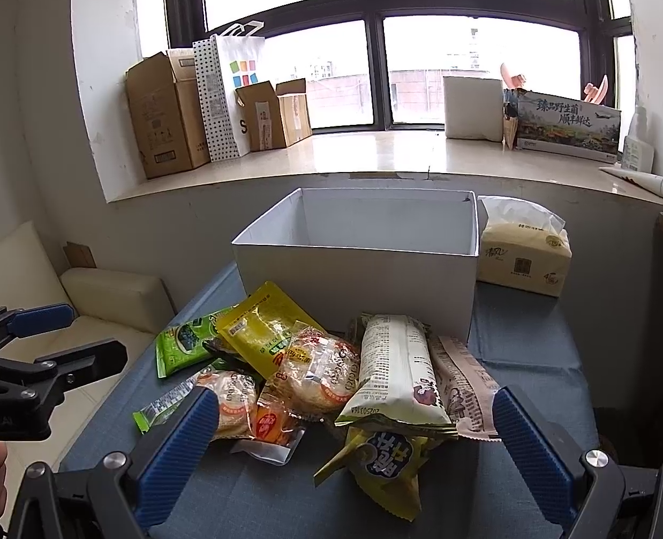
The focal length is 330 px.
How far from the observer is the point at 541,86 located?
790 mm

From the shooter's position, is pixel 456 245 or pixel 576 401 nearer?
pixel 576 401

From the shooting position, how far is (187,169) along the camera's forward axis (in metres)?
0.904

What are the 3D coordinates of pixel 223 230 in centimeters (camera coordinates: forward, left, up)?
(73.5, 25.2, 9.3)

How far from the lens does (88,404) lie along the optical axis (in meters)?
0.647

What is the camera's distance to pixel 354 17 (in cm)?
84.9

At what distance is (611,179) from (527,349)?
482mm

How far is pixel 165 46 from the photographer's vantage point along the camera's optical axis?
37.92 inches

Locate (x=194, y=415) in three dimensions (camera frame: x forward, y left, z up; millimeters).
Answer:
(91, 45, -46)

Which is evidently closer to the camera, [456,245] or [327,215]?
[456,245]

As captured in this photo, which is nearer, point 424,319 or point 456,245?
point 424,319

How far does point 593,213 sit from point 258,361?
23.15 inches

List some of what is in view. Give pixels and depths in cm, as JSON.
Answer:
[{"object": "pinkish printed wrapper", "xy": [464, 390], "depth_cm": 22.4}, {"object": "yellow crinkled bag", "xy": [386, 465], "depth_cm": 20.4}, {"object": "long cream-coloured packet", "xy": [397, 369], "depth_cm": 22.2}]

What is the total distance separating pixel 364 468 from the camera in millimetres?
208

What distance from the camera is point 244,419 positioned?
0.279 metres

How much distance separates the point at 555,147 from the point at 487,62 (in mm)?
399

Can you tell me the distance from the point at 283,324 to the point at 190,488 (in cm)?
20.1

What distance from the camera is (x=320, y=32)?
925 mm
